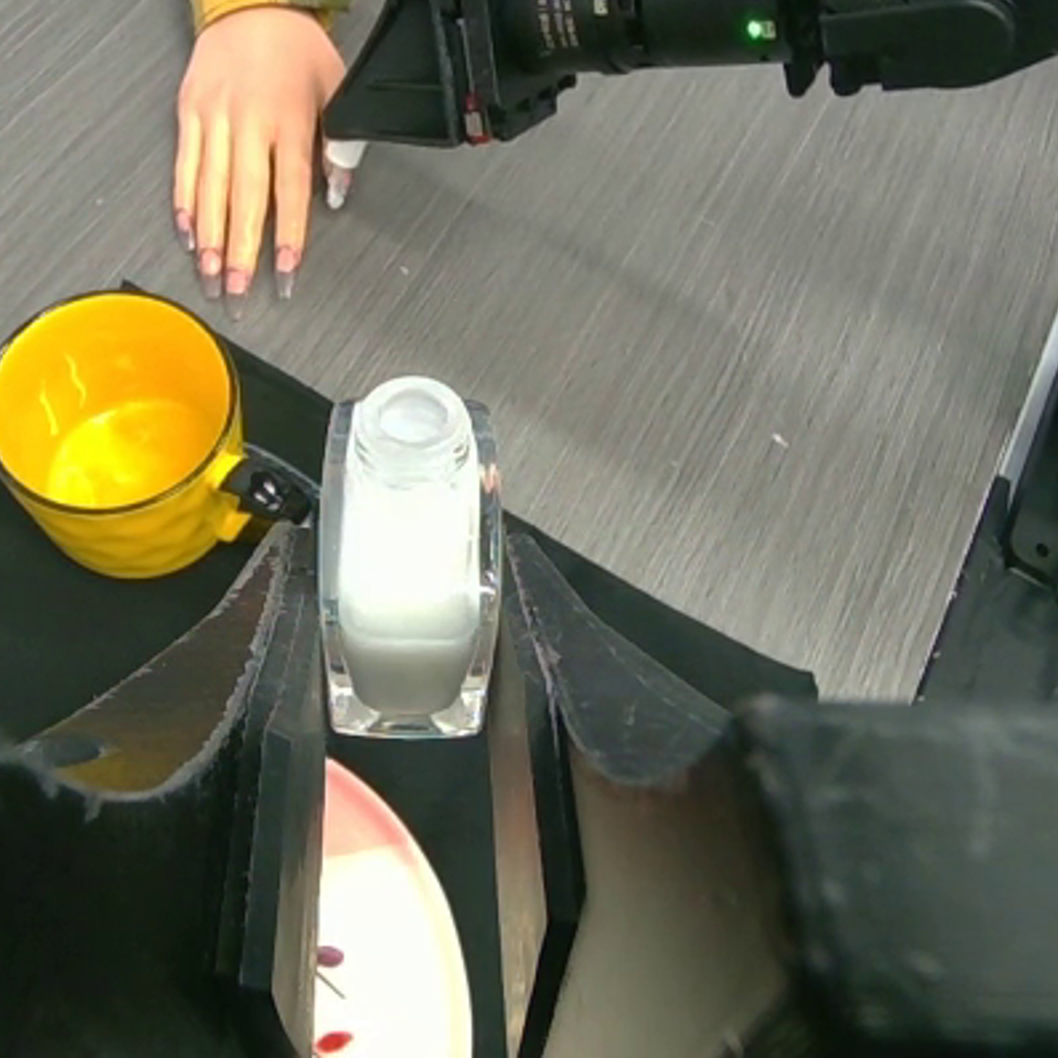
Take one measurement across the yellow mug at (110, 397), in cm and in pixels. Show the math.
Actual span ≈ 10.7 cm
Endpoints: (107, 291), (116, 576)
Span in the image = √((116 - 107)² + (576 - 291)²) = 285 px
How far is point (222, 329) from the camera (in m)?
0.48
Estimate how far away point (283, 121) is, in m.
0.50
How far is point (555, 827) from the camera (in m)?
0.07
